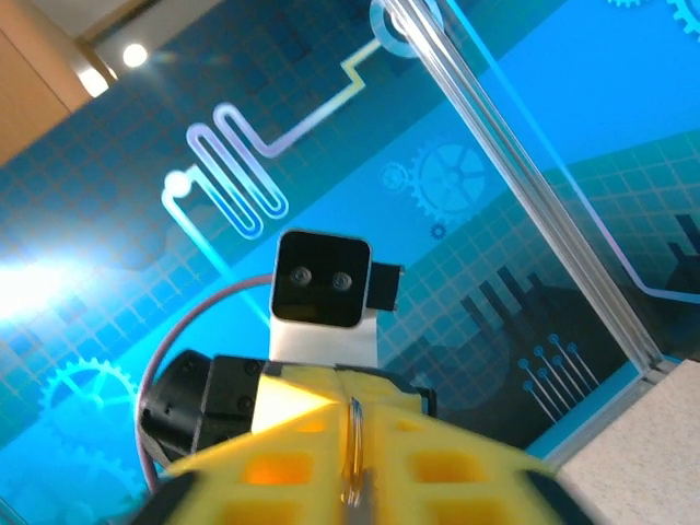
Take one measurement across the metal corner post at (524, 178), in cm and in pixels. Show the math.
Real size ≈ 5.3 cm
Endpoints: (511, 188), (538, 170)
Size in pixels = √((538 − 511)² + (188 − 170)²) = 32 px
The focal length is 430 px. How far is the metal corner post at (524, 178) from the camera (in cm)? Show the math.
Depth = focal length × real size ÷ size in pixels = 430 × 5.3 ÷ 32 = 71.2 cm
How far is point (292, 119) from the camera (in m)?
0.704
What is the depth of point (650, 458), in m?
0.618
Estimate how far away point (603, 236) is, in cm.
70.2
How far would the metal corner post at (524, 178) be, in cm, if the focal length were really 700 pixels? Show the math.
Depth = focal length × real size ÷ size in pixels = 700 × 5.3 ÷ 32 = 115.9 cm
